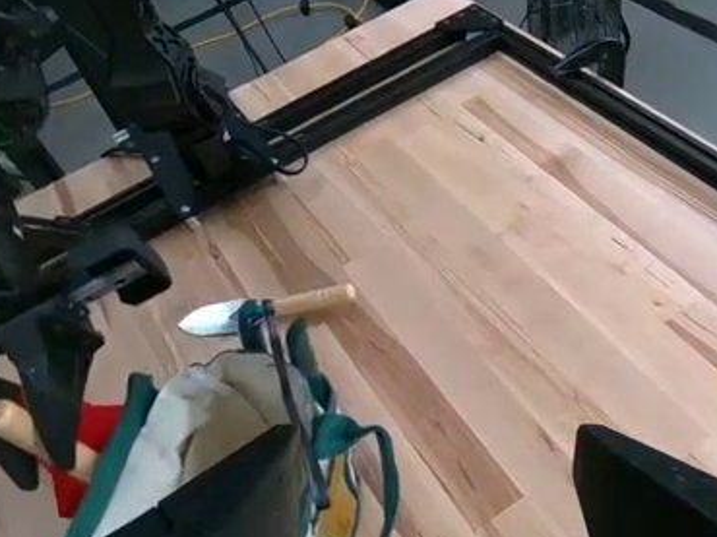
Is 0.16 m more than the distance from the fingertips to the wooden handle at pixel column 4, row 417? No
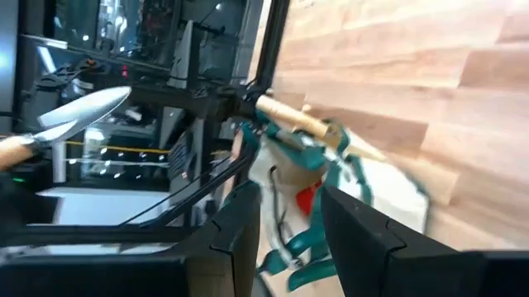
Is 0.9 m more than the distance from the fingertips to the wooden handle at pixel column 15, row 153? Yes
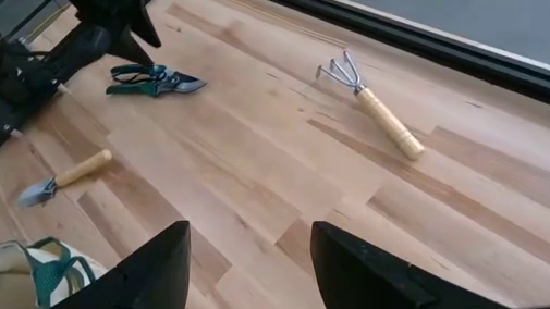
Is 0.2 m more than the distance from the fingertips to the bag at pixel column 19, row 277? No
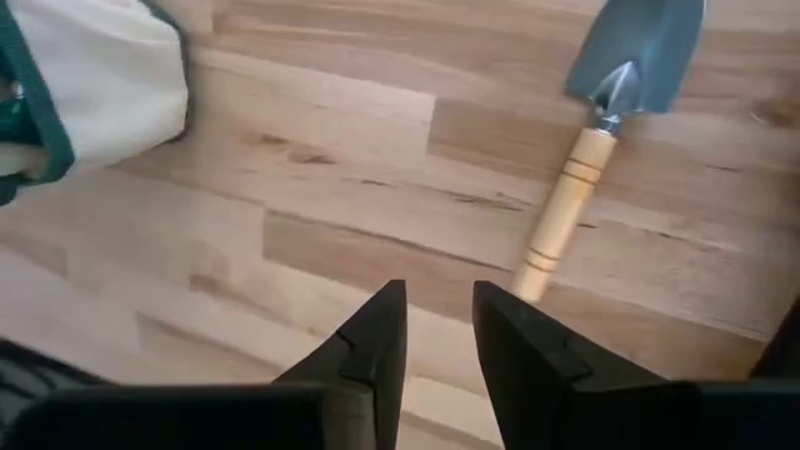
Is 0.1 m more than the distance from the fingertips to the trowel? No
